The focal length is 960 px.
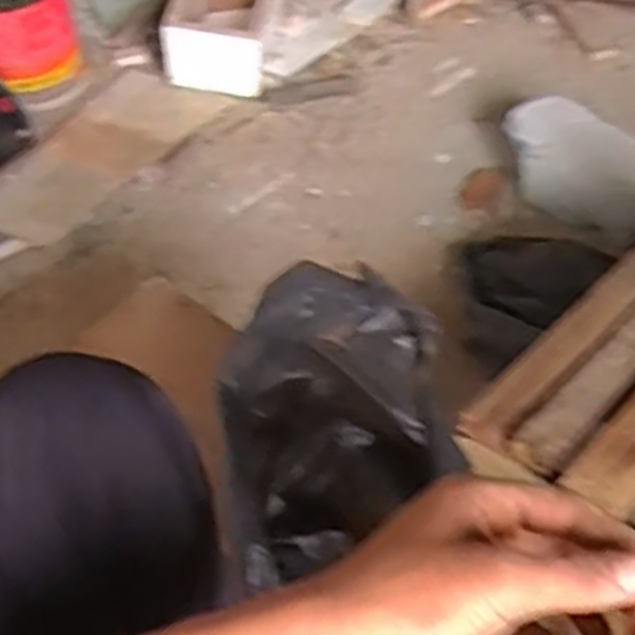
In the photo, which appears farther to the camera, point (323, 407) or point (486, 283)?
point (486, 283)

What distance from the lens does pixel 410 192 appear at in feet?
3.716

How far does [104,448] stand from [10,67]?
93.6 centimetres

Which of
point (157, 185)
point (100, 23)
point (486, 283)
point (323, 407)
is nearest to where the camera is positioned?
point (323, 407)

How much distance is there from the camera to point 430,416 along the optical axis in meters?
0.603

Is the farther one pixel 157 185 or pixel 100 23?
pixel 100 23

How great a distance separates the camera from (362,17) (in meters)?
1.401

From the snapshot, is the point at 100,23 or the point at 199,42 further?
the point at 100,23

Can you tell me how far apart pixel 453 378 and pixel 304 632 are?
2.102 ft

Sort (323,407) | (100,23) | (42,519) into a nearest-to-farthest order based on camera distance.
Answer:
1. (42,519)
2. (323,407)
3. (100,23)

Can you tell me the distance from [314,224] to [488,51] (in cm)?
41.4

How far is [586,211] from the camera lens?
1067mm

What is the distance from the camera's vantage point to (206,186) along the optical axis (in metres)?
1.151

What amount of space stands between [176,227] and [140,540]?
2.370ft

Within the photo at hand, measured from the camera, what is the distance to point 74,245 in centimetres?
108.0

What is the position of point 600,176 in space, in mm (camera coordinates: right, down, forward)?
(307, -153, 1049)

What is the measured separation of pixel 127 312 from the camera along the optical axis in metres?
0.733

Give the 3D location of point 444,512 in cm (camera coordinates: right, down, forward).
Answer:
(4.9, 7.5, 38.0)

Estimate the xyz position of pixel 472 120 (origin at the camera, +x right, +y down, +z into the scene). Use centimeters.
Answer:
(19.7, -25.1, 121.9)

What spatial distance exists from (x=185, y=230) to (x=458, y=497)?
0.781 m

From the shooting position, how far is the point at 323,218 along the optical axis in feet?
3.617

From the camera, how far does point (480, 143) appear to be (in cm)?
119.3

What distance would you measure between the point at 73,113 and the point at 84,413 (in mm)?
898
